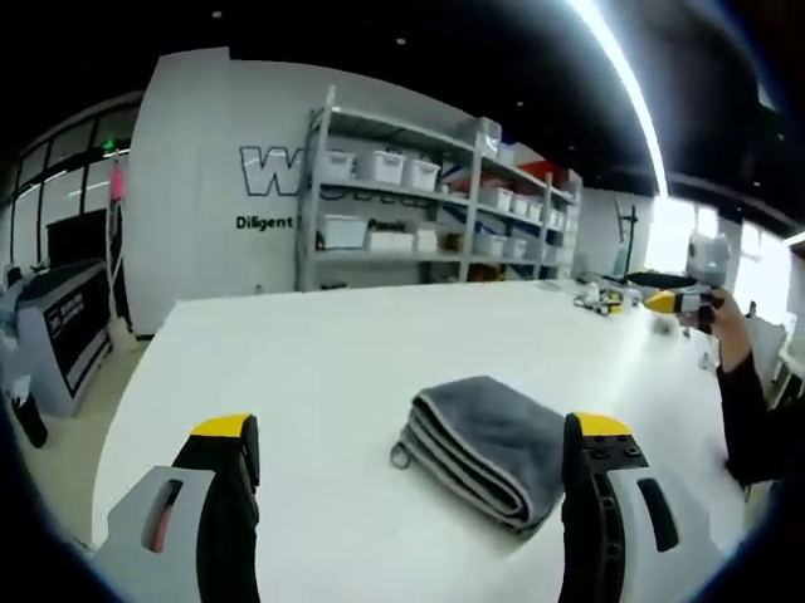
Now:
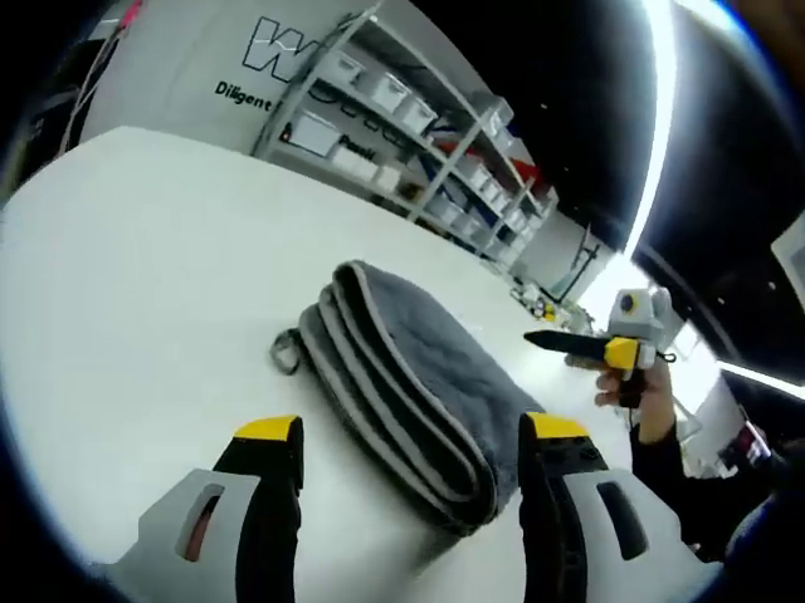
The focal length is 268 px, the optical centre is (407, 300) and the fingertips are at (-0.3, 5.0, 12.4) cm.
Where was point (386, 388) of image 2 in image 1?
[460, 462]
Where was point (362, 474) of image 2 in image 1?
[462, 512]
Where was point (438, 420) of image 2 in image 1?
[491, 473]
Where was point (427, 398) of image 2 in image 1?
[482, 462]
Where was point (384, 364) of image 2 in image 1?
[456, 449]
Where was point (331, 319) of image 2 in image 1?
[419, 430]
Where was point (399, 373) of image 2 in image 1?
[464, 452]
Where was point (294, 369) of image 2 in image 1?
[407, 465]
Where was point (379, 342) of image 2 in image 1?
[449, 437]
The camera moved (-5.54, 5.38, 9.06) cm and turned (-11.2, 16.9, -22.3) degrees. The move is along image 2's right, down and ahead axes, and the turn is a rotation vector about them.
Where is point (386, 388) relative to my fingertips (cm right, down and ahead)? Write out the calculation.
In image 1: (460, 462)
Lens distortion: noticeable, but triangulation still works here
Corrected for the turn = (460, 462) rotated by (11.2, -16.9, 22.3) degrees = (330, 393)
Shift in x = 330 − 386 = -56 px
Pixels from centre = 330 − 407 = -77 px
Depth = (focal length × move right − pixels from centre × move ahead) / shift = (268 × (-5.54) − (-77) × 9.06) / (-56) = (-1484.72 − (-697.62)) / (-56) = -787.1 / (-56) = 14.1 cm
Right of the camera ≈ -1.1 cm
Down from the camera ≈ 4.8 cm
From the fingertips = (right, down, depth) − fingertips = (-1.1, 4.8, 14.1) − (-0.3, 5.0, 12.4) = (-0.8, -0.2, 1.7) cm
Between the fingers? no
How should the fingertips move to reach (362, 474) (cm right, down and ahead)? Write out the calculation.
In image 1: (462, 512)
Lens distortion: noticeable, but triangulation still works here
Corrected for the turn = (462, 512) rotated by (11.2, -16.9, 22.3) degrees = (315, 432)
Shift in x = 315 − 362 = -47 px
Pixels from centre = 315 − 407 = -92 px
Depth = (focal length × move right − pixels from centre × move ahead) / shift = (268 × (-5.54) − (-92) × 9.06) / (-47) = (-1484.72 − (-833.52)) / (-47) = -651.2 / (-47) = 13.9 cm
Right of the camera ≈ -2.7 cm
Down from the camera ≈ 10.9 cm
From the fingertips = (right, down, depth) − fingertips = (-2.7, 10.9, 13.9) − (-0.3, 5.0, 12.4) = (-2.4, 5.9, 1.5) cm
Between the fingers? no
